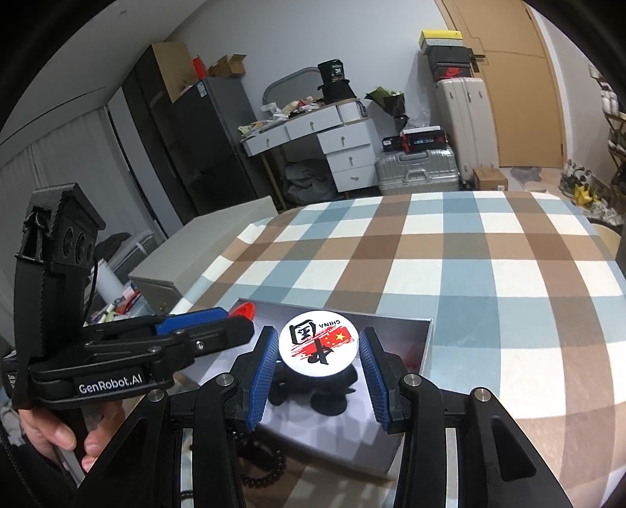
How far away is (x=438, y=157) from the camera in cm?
107.7

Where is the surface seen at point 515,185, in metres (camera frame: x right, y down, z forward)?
(1.337, -0.585, 1.166)

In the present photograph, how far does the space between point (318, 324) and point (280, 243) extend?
355 mm

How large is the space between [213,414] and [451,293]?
0.781 ft

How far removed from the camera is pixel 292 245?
43.9cm

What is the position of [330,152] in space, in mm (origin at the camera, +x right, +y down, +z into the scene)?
(73, -813, 1521)

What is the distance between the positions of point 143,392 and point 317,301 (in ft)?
0.75

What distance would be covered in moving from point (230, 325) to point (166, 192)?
2.97m

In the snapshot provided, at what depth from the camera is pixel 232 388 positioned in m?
0.07

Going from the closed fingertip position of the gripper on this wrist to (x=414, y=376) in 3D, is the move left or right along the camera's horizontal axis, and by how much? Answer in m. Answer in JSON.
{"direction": "right", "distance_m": 0.033}

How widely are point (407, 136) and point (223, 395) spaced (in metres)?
1.37

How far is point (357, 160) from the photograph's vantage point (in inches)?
59.05

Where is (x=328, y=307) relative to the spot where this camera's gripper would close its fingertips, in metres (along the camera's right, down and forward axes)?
(0.009, 0.006, 0.145)

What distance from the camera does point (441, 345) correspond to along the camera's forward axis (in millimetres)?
184

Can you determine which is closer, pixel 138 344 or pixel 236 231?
pixel 138 344

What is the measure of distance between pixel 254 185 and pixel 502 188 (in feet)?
5.95

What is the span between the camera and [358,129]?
4.451 feet

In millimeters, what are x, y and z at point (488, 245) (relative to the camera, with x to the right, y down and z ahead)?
(219, -33, 257)

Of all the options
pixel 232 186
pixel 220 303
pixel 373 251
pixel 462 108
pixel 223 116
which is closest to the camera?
pixel 373 251

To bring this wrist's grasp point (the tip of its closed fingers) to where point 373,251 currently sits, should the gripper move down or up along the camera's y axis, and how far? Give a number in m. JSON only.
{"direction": "up", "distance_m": 0.064}

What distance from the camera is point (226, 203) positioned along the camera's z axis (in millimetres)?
2099

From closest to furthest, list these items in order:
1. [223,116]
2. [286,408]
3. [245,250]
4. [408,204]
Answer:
[286,408] → [408,204] → [245,250] → [223,116]

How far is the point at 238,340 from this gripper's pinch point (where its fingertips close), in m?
0.05

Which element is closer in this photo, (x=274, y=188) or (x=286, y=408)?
(x=286, y=408)

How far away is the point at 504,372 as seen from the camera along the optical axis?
137 millimetres

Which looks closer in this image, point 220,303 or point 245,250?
point 220,303

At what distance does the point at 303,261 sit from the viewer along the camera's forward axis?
0.38 m
